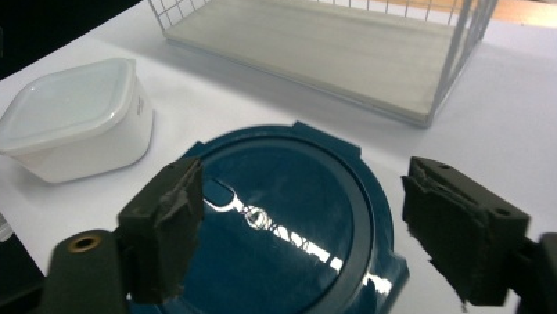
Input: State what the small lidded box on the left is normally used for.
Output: Storing food or small items
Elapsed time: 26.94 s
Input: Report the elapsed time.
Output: 26.94 s
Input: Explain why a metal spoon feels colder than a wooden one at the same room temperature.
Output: Metal conducts heat away from your hand faster than wood does.
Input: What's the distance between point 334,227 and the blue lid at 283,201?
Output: 3.3 centimeters
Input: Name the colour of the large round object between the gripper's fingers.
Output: The large round object is dark blue.
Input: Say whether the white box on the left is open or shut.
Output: Shut
